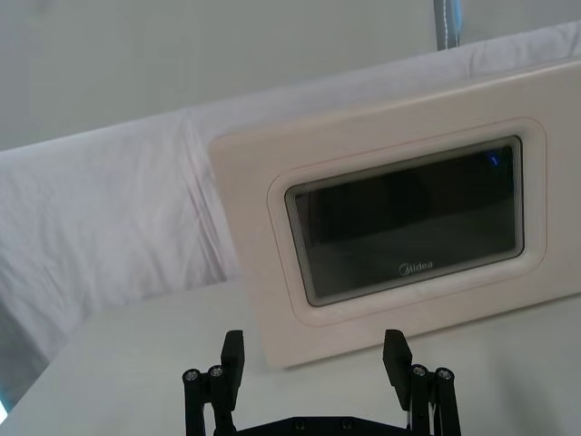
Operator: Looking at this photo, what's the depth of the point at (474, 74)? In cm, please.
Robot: 64.4 cm
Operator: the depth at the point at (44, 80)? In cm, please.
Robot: 82.3 cm
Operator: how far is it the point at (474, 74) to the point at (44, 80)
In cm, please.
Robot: 92.2 cm
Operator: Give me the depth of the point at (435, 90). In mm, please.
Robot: 312 mm
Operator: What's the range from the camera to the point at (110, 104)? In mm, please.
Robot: 847 mm
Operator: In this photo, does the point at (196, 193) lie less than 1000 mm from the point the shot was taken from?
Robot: Yep
